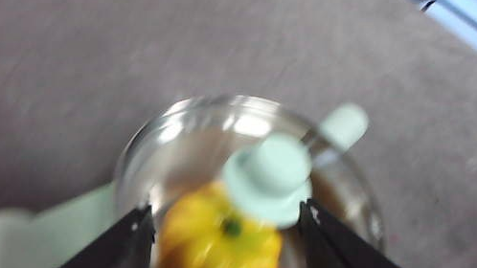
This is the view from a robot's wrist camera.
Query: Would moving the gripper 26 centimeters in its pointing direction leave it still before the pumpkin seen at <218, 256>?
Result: No.
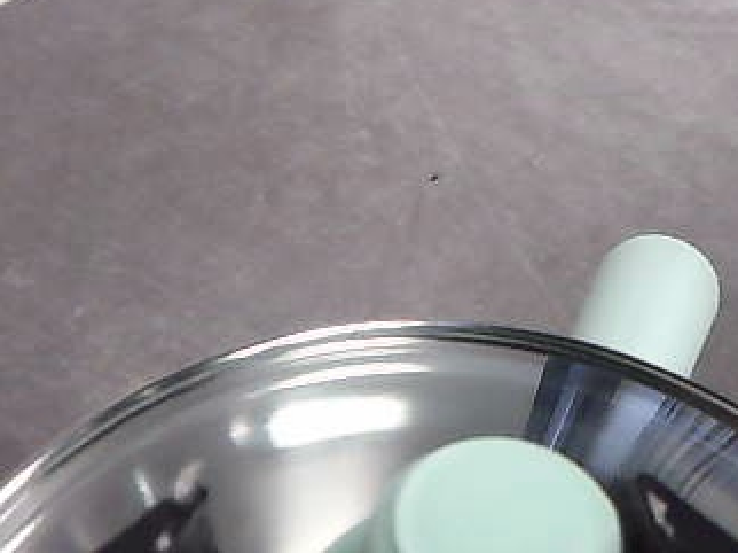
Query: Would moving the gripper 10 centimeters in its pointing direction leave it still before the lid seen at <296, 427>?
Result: No.
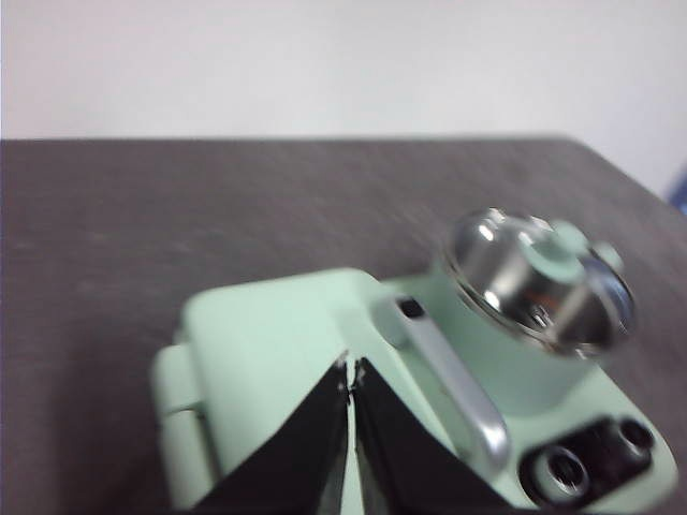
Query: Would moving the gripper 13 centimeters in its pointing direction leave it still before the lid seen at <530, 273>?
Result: Yes.
